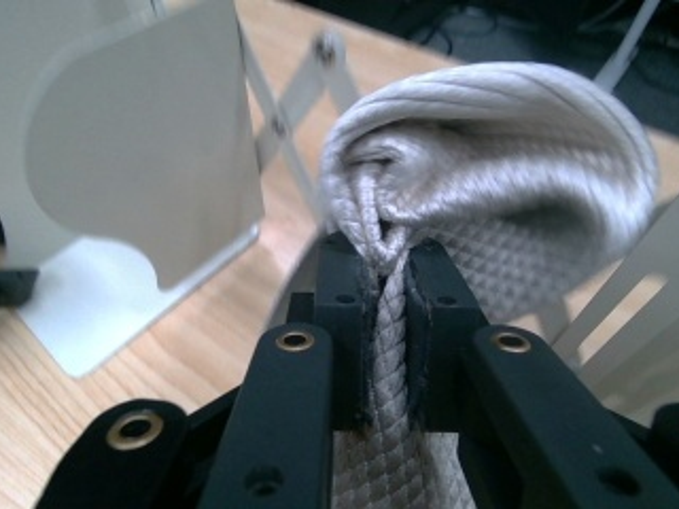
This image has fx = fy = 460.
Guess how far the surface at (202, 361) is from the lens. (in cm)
The camera is 24.7 cm from the surface at (202, 361).
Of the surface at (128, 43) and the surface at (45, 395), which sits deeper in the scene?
The surface at (45, 395) is further away.
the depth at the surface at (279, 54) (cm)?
42.5 cm.
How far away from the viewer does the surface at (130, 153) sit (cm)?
Its depth is about 18.4 cm.
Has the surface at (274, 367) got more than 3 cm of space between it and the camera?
yes
